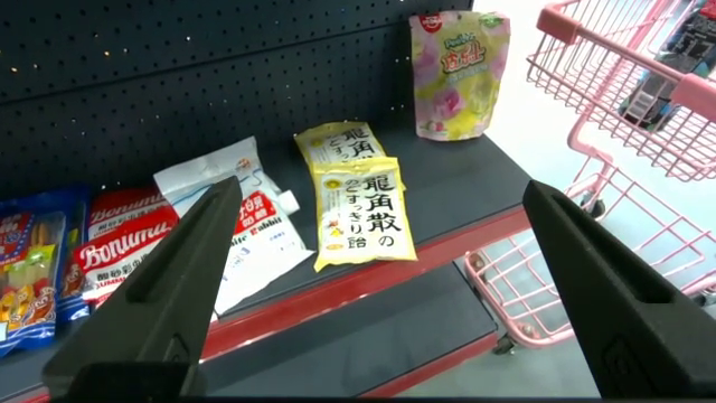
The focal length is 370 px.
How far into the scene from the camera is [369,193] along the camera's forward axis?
21.07 inches

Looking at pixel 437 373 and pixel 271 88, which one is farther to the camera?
pixel 437 373

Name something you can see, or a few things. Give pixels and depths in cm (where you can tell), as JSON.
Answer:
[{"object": "white bag", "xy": [242, 218]}, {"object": "yellow packets", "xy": [360, 207], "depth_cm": 51.7}]

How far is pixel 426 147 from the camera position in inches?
25.19

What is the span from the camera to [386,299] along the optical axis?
2.839ft

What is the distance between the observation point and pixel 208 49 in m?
0.497

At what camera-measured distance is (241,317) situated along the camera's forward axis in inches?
17.38

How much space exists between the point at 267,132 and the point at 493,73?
0.390 metres

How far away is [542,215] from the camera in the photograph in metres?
0.116

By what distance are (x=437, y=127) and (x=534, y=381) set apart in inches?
26.66

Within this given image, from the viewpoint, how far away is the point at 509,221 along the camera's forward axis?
21.79 inches

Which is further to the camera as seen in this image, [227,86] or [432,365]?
[432,365]

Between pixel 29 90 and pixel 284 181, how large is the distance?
0.332m

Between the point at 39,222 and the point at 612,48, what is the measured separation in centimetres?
77.3

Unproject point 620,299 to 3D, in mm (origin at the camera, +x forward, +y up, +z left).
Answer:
(80, -20, -58)

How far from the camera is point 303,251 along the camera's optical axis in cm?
48.0

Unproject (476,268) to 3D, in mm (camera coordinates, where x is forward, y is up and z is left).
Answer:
(914, -147, -298)
